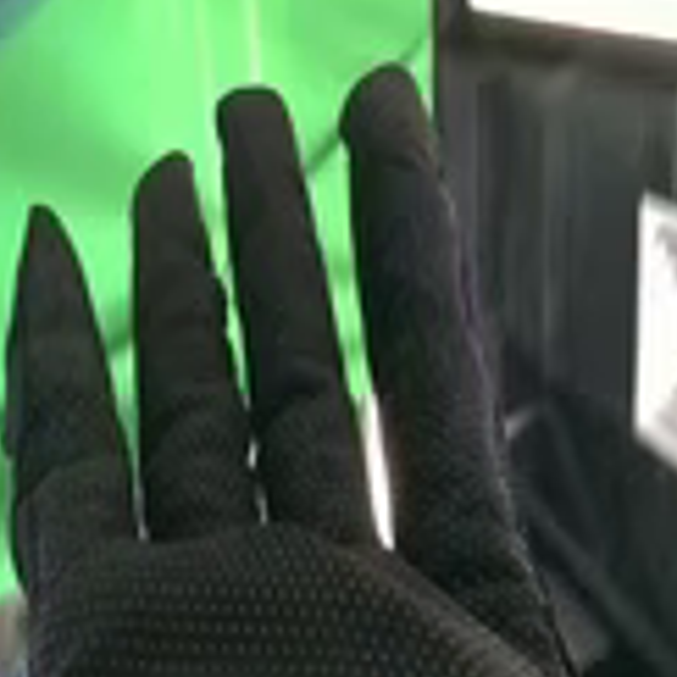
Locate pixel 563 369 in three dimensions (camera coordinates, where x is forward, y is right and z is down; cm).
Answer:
(275.3, 90.9, 6.7)

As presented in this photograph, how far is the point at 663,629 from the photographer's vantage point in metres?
2.63

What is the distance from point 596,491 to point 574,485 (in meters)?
0.12

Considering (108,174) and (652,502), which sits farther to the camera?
(652,502)

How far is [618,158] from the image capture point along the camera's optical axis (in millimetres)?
2367

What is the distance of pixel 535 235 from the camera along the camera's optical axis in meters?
2.77

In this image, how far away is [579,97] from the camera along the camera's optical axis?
247.5 centimetres

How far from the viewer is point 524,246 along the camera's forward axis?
9.298 feet

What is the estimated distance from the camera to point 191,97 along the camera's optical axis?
1.43 m

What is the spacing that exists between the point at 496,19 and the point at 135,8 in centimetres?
184.0

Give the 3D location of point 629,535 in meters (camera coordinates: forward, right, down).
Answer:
(2.677, 1.129, 0.434)

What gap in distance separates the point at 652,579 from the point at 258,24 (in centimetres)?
203.2

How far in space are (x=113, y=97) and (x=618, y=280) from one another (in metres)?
1.86

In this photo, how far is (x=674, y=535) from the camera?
2499 mm

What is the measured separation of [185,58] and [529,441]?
2162 mm

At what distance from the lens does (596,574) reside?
9.464 ft

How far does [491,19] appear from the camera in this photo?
2.82 metres

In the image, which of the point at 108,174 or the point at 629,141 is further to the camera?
the point at 629,141

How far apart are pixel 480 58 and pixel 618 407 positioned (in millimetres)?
1016

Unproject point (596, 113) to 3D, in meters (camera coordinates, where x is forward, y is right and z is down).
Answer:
(2.418, 0.921, -0.463)
